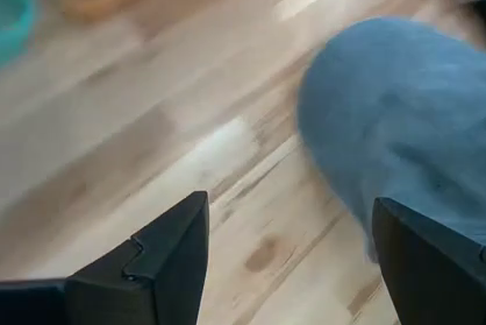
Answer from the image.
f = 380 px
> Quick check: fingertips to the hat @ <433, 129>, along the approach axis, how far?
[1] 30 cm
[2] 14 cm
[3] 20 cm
[2]
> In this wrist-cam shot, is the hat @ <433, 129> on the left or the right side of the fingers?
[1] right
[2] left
[1]
